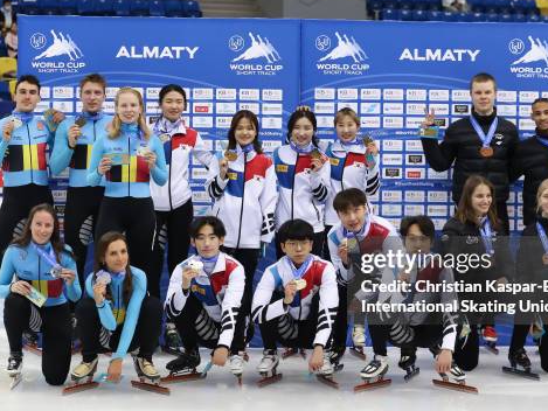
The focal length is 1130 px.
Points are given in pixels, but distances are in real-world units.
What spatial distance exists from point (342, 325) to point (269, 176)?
113 centimetres

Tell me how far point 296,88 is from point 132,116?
142 cm

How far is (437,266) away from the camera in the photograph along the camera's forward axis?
7.11 meters

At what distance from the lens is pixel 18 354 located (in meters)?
6.86

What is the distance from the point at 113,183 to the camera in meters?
7.55

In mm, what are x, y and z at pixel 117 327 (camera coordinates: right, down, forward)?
(-948, 739, 6862)

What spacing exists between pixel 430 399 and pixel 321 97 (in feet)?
8.69

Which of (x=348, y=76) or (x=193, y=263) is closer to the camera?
(x=193, y=263)

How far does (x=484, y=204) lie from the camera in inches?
289

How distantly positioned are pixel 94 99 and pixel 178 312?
1.70 metres

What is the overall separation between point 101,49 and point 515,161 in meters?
3.11

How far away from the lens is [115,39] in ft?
27.2

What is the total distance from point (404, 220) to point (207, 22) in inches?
87.7

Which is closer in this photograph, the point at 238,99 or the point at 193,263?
the point at 193,263

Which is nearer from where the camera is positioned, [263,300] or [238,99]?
[263,300]

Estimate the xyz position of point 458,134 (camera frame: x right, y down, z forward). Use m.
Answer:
(1.31, -0.50, 8.02)

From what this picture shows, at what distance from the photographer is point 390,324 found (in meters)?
6.99

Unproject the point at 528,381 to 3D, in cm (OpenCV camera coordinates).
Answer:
(161, 111, 715)

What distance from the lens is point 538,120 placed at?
26.0 feet

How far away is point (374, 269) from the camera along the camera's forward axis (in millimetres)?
7247

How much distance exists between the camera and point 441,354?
22.1 ft
